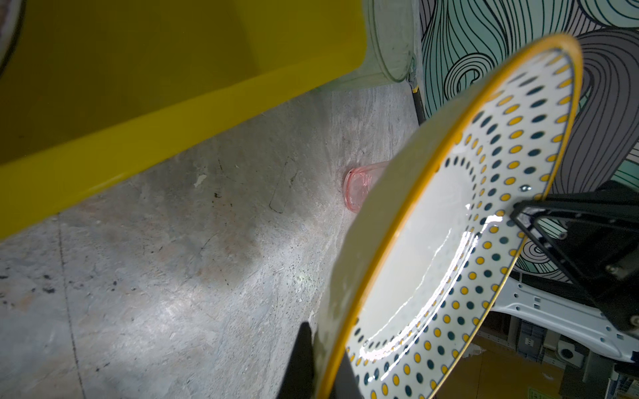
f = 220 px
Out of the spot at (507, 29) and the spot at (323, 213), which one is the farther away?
the spot at (507, 29)
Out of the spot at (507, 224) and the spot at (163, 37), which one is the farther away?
the spot at (507, 224)
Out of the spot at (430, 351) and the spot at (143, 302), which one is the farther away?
the spot at (430, 351)
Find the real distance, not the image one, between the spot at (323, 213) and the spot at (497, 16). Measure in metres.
0.539 m
